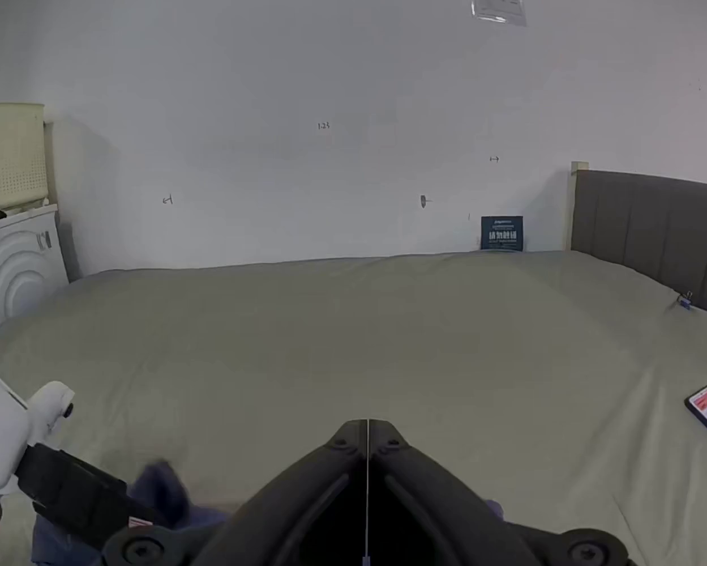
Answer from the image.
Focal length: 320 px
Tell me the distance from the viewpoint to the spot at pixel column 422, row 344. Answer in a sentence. It's about 20.2 in away.
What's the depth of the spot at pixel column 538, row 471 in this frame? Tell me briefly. 10.2 in or so.
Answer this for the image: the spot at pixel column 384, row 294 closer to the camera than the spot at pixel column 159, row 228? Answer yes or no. yes
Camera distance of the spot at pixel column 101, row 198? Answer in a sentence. The spot at pixel column 101, row 198 sits about 43.2 in away.
